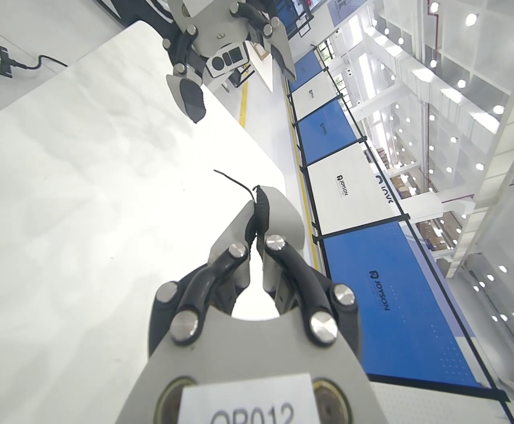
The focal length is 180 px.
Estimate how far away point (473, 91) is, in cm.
295.5
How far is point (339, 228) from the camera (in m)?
2.111
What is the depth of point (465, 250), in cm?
417.6
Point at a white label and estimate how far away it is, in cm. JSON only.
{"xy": [284, 399], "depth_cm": 4.3}
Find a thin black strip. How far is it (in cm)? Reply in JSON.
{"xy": [404, 217], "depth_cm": 178.3}
